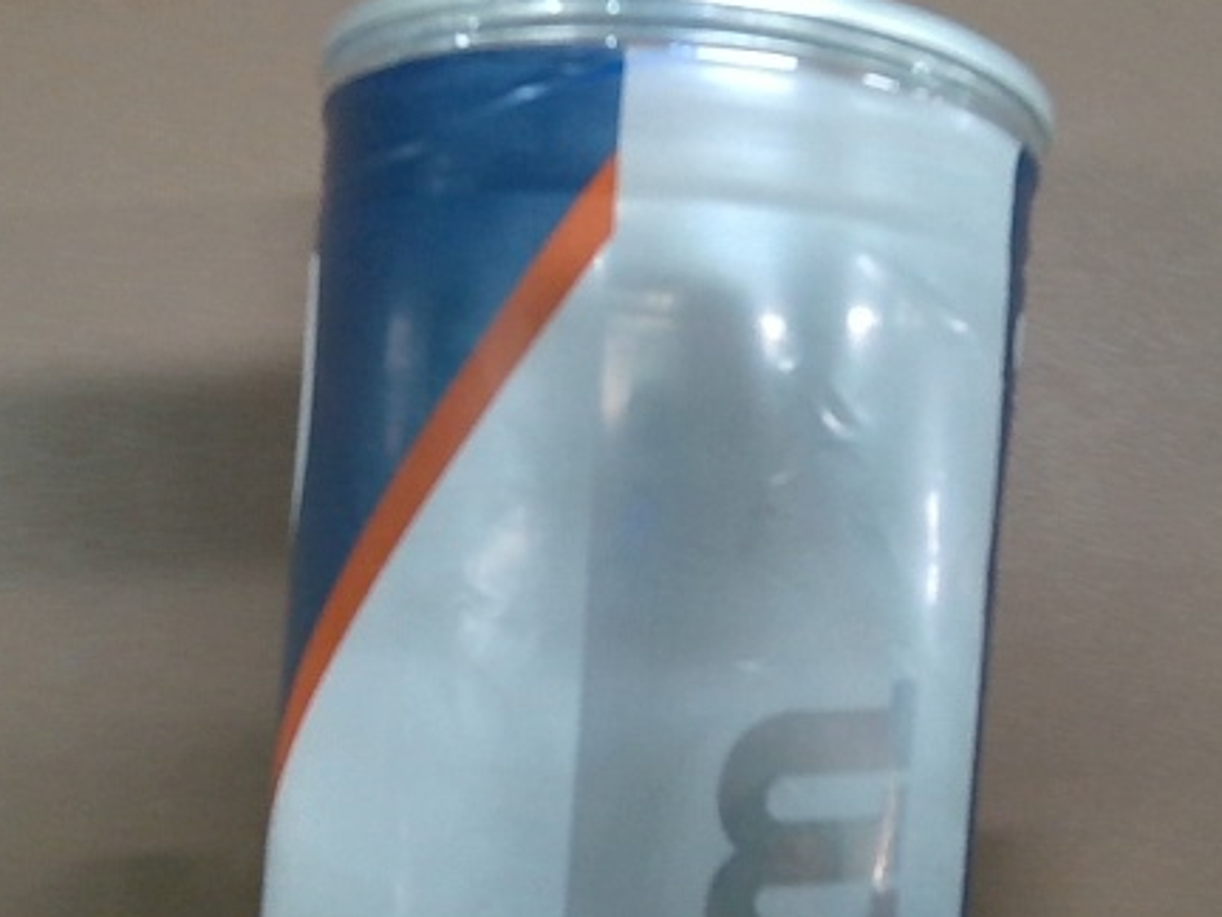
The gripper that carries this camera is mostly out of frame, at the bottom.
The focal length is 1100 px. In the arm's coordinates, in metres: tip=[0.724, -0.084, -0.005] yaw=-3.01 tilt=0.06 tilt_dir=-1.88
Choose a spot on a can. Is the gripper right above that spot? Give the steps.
Can: pixel (657, 615)
Where the gripper would land: (619, 906)
Offset right in the image ≈ 0.006 m
Offset up in the image ≈ 0.056 m
Image right, in the arm's axes = (cos(yaw), sin(yaw)) = (cos(-3.01), sin(-3.01)) = (-0.991, -0.131)
Image up, in the arm's axes = (-sin(yaw), cos(yaw)) = (0.131, -0.991)
Move = offset right · image right + offset up · image up = 0.006 · (-0.991, -0.131) + 0.056 · (0.131, -0.991) = (0.001, -0.056) m
New position = tip + move = (0.724, -0.084) + (0.001, -0.056) = (0.725, -0.140) m
Distance to move = √(0.001² + (-0.056)²) = 0.056 m
Lined up (within 0.02 m)? 0.056 ≥ 0.02, so no
